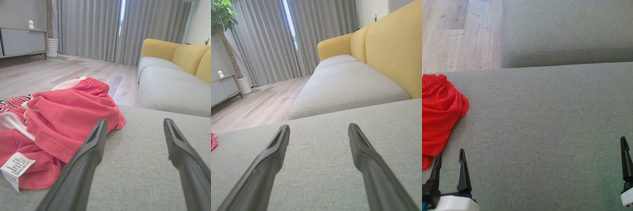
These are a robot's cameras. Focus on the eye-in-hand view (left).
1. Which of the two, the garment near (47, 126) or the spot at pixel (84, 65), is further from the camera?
spot at pixel (84, 65)
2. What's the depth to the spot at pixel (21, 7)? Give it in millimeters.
2588
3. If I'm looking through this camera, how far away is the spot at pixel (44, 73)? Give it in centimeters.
209
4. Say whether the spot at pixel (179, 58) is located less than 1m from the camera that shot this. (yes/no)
No.
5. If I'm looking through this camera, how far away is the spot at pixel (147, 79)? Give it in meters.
1.07
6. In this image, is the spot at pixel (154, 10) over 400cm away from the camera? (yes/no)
No.
